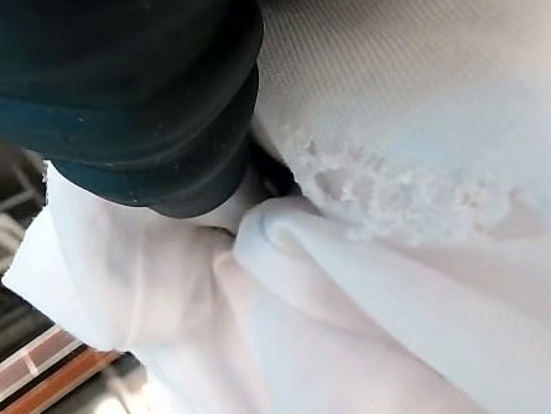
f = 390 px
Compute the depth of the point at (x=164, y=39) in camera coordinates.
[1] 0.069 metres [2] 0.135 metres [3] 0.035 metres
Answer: [1] 0.069 metres
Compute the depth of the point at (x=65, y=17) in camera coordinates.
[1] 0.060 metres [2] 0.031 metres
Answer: [1] 0.060 metres
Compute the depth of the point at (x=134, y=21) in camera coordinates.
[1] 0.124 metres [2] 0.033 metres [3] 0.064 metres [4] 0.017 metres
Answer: [3] 0.064 metres
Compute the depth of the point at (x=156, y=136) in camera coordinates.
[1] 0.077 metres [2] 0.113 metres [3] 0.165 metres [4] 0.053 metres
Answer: [1] 0.077 metres
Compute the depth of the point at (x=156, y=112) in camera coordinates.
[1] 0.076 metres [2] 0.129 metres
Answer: [1] 0.076 metres
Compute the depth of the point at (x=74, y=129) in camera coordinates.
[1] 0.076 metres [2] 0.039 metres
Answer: [1] 0.076 metres
